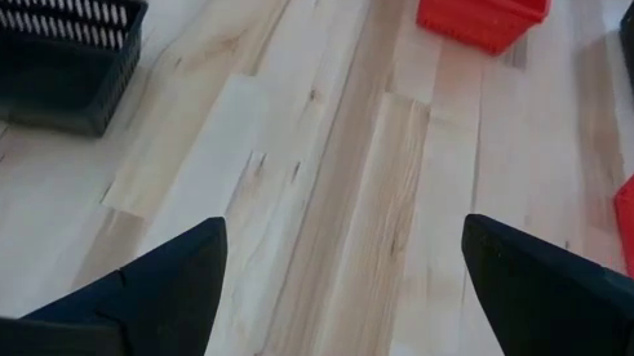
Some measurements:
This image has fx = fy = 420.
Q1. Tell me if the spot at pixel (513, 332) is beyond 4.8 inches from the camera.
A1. No

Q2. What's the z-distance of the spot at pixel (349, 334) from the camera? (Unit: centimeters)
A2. 26.9 centimeters

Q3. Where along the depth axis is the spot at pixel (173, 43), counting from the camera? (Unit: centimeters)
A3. 35.8 centimeters

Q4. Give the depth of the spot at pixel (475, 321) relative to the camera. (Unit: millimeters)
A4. 286 millimeters

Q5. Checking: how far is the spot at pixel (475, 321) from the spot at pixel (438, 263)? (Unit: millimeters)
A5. 44 millimeters

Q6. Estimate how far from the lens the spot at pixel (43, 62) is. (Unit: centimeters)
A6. 32.5 centimeters

